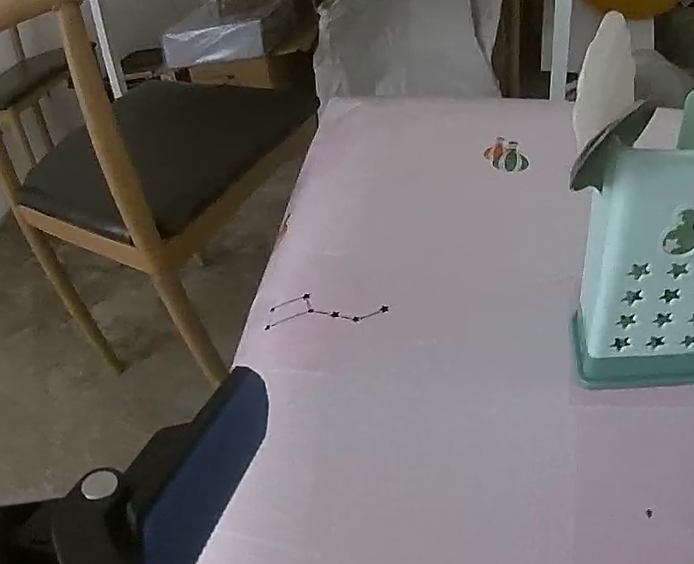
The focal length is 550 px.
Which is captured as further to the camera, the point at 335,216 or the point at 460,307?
the point at 335,216

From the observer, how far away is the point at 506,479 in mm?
237

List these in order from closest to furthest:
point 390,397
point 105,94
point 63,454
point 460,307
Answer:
point 390,397 < point 460,307 < point 105,94 < point 63,454

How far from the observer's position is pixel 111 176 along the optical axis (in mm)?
495

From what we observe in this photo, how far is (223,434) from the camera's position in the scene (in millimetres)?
95

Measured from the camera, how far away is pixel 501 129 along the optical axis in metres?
0.47

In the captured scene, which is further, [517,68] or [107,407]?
[517,68]

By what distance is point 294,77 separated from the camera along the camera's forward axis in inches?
52.78

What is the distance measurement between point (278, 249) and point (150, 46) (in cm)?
184.8

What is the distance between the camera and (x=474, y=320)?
0.31 meters

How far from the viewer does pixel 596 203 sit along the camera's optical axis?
8.68 inches

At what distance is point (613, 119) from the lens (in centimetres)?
18.2

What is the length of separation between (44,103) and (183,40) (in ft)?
2.09

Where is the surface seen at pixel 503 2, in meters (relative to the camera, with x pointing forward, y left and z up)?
(1.368, -0.418, 0.802)

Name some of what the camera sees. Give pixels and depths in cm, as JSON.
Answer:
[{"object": "pink patterned tablecloth", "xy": [449, 226], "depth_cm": 38.0}, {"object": "wooden chair", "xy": [118, 153], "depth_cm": 48.5}]

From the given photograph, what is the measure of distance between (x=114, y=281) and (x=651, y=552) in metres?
1.19

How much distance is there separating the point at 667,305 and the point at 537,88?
1503 millimetres

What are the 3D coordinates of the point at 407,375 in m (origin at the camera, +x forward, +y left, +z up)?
(0.294, -0.032, -0.051)
